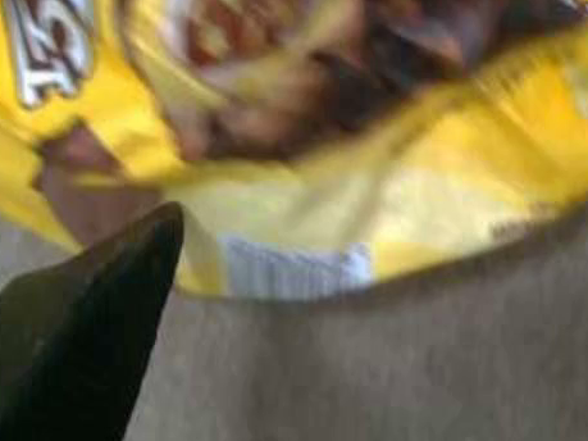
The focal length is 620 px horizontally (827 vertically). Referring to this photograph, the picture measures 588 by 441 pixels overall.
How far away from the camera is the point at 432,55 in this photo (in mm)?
128

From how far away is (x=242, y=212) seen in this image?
0.459 feet

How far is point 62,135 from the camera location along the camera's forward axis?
0.463 feet

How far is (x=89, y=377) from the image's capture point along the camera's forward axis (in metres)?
0.094

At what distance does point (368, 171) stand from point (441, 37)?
2.6 cm

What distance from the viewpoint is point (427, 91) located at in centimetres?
13.0

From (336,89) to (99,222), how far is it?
0.186ft

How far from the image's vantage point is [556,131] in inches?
5.14

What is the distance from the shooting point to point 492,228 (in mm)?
132

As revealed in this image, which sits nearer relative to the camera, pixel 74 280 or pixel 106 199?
pixel 74 280

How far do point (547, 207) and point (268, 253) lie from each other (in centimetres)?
6.3

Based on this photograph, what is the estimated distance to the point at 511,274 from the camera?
0.486 ft

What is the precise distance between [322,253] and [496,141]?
0.139 ft

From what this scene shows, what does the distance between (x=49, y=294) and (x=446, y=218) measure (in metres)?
0.077

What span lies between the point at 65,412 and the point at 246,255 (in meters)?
0.058

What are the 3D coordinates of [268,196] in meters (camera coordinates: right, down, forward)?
(-0.005, -0.004, 0.138)

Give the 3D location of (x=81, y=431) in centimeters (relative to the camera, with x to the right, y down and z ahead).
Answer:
(-2.9, 2.2, 9.2)

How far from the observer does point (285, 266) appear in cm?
14.1

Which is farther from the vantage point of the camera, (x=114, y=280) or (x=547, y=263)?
(x=547, y=263)

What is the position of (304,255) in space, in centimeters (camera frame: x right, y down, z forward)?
(0.3, 0.6, 13.9)

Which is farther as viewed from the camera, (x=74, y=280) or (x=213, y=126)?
(x=213, y=126)
